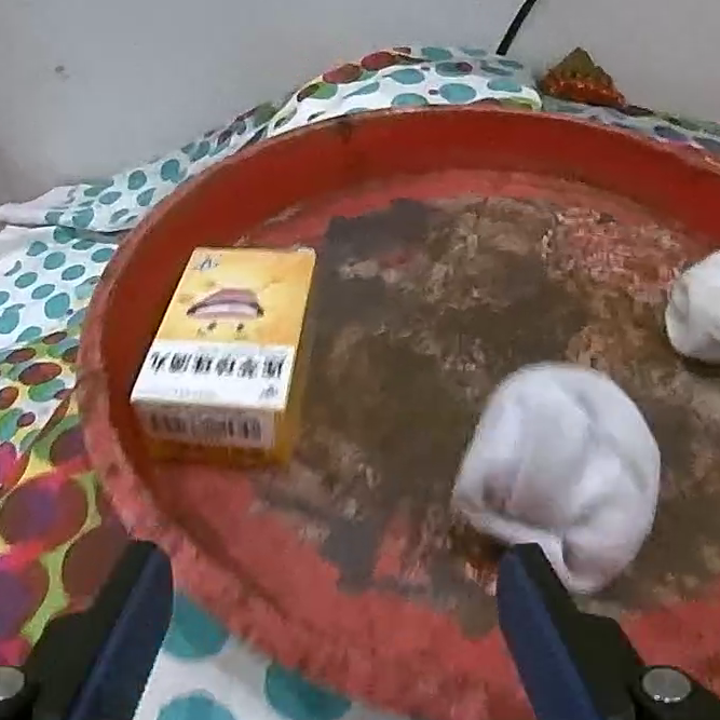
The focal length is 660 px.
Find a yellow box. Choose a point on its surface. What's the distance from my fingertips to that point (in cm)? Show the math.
Where the fingertips would meet: pixel (331, 546), depth ≈ 13.1 cm
Yellow box: pixel (220, 376), depth ≈ 20.8 cm
Forward = object depth - fingertip depth = 20.8 - 13.1 = 7.7 cm
Right of the fingertips ≈ -3.5 cm
Down from the fingertips ≈ -3.4 cm
Distance = √(forward² + right² + down²) = √(7.7² + (-3.5)² + (-3.4)²) = 9.1 cm
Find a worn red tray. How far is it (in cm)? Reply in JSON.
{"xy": [484, 240], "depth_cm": 31.5}
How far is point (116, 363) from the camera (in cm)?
21.9
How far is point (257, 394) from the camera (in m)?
0.202
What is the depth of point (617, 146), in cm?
32.6
